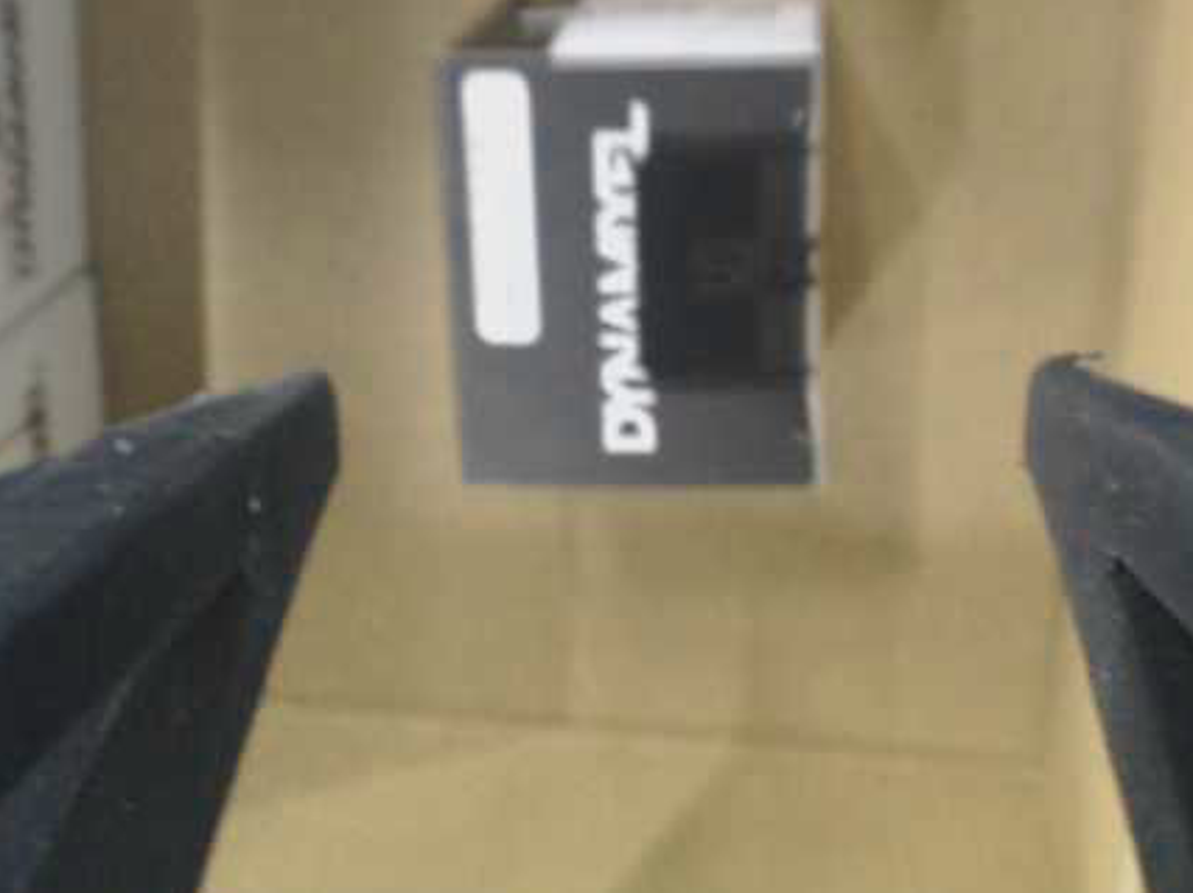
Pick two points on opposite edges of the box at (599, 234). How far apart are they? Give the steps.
Physical span ≈ 4.8 cm
Endpoints: (447, 232), (817, 237)
Apparent span = √((817 − 447)² + (237 − 232)²) = 370 px
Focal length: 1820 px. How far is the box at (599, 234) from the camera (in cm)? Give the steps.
Distance from the camera = focal length × physical span / apparent span = 1820 × 4.8 / 370 = 23.6 cm
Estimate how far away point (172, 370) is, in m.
0.303
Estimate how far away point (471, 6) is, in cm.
27.9
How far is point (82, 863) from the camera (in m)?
0.119
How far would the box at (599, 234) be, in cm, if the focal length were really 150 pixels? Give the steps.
Distance from the camera = focal length × physical span / apparent span = 150 × 4.8 / 370 = 1.9 cm
